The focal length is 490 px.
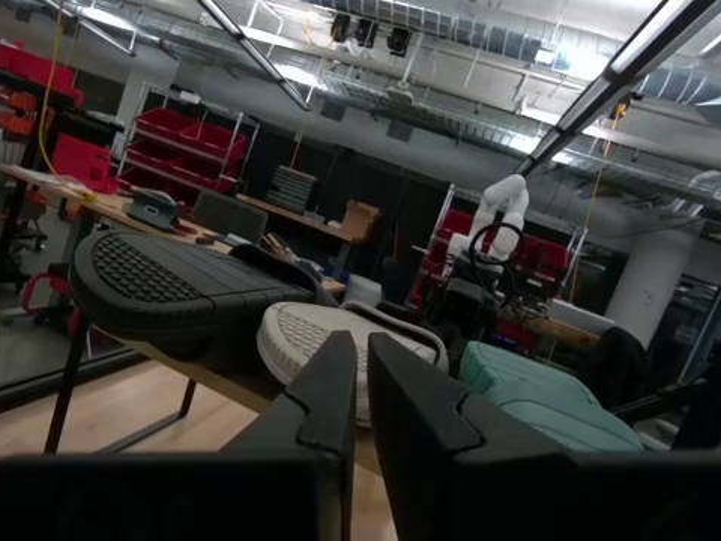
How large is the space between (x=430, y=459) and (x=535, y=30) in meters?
4.151

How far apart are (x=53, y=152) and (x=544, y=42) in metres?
3.386

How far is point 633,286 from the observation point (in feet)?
17.027

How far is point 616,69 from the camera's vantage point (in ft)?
9.532

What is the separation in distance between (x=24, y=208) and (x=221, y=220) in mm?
1293

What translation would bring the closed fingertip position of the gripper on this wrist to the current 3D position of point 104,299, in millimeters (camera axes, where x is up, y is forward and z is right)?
(5, 127, -131)

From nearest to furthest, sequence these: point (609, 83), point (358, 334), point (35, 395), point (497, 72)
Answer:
point (358, 334) → point (35, 395) → point (609, 83) → point (497, 72)

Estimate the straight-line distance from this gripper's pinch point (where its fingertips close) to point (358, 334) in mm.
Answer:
217

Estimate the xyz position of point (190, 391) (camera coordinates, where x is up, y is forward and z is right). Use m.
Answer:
(-0.153, 0.598, -0.217)

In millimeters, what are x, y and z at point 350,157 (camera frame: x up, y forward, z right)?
(1257, 5427, -122)

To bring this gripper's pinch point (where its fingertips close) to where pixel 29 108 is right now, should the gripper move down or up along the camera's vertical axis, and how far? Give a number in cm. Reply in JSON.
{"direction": "up", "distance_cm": 92.1}

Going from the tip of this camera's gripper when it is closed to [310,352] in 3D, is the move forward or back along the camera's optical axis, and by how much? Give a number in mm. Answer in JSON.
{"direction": "forward", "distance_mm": 154}

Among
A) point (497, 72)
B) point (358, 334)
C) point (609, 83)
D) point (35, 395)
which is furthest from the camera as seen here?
point (497, 72)

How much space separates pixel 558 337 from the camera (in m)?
2.549

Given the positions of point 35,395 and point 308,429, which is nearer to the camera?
point 308,429

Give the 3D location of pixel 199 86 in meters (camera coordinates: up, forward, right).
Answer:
(2.105, 5.421, -1.853)

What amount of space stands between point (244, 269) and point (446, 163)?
532.6 cm

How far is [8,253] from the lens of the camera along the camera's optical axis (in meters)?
2.969

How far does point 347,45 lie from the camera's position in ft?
16.053

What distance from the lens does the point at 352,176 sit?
5379 millimetres

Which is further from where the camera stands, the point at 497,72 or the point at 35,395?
the point at 497,72

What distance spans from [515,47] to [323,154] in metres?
2.319

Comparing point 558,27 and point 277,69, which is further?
point 277,69

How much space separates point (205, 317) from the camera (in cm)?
26.1

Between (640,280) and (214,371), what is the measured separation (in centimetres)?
569.6

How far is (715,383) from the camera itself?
679 millimetres

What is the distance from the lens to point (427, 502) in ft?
0.222
